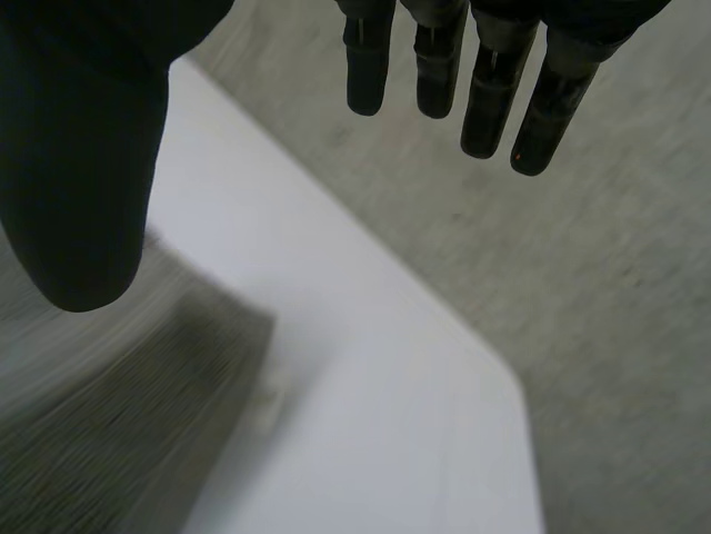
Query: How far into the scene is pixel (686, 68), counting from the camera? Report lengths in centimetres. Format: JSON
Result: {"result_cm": 49.4}
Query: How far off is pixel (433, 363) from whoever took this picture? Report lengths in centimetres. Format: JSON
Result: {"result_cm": 50.7}
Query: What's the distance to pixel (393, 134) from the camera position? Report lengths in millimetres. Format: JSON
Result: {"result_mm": 602}
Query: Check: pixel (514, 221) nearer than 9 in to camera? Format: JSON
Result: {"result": false}
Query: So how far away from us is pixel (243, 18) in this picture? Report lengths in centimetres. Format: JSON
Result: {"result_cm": 60.8}
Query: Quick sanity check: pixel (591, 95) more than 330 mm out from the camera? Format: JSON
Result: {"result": true}
